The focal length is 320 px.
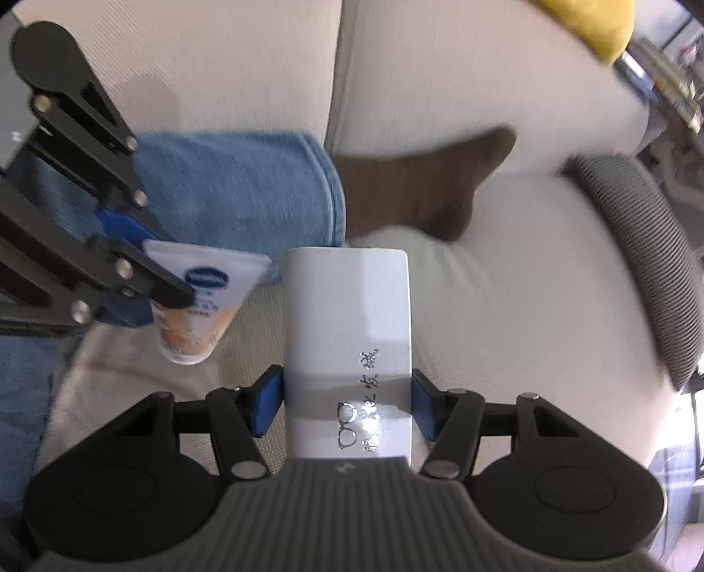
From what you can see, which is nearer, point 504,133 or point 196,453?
point 196,453

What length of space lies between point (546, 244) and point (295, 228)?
1.291ft

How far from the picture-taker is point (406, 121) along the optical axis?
338 millimetres

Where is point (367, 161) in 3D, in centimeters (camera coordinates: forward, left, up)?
(33.8, -2.5, 15.0)

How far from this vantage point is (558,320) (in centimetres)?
38.6

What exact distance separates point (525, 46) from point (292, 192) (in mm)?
396

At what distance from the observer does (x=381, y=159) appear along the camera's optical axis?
357 millimetres

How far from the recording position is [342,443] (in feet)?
0.388

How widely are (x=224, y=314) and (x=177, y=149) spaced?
0.144 m

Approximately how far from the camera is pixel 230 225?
228mm

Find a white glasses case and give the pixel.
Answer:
[347, 325]

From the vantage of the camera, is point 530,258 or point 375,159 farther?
point 530,258

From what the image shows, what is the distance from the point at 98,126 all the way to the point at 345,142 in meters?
0.274

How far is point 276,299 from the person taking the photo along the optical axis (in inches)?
11.53

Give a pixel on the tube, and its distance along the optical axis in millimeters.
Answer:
(198, 303), 173 millimeters

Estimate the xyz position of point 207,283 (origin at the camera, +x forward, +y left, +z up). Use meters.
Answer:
(0.165, 0.074, 0.007)

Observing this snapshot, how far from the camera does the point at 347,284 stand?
135mm

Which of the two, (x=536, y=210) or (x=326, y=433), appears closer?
(x=326, y=433)

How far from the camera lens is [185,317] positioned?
178 millimetres
